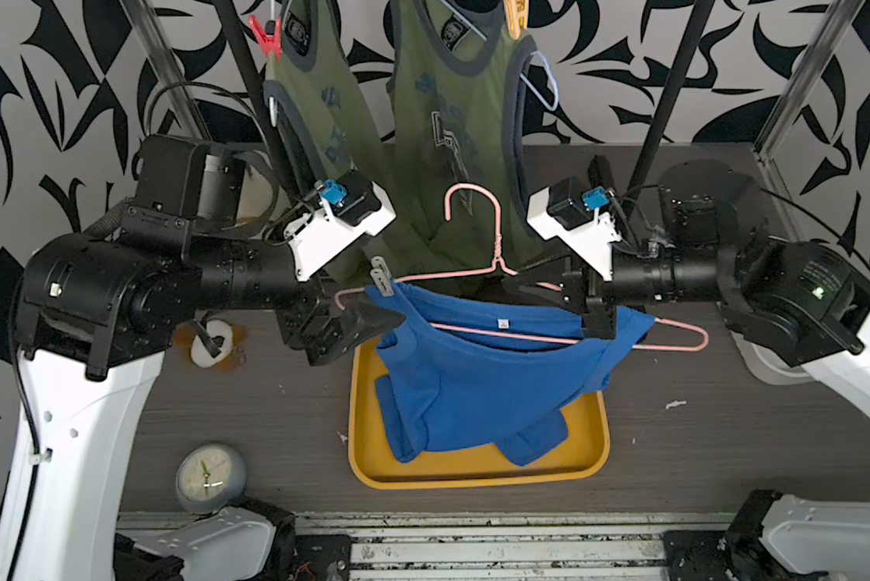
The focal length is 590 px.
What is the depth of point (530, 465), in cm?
82.8
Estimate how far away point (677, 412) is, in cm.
89.0
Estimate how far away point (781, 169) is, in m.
1.261
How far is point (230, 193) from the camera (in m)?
0.427
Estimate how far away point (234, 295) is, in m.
0.440
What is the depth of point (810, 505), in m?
0.620
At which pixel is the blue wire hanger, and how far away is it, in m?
(540, 75), 1.162 m
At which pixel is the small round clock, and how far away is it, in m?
(209, 478), 0.789 m
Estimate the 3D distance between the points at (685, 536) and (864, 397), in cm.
46.5
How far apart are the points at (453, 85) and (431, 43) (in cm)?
6.5
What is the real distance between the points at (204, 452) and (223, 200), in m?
0.547
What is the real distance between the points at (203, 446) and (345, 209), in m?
0.568
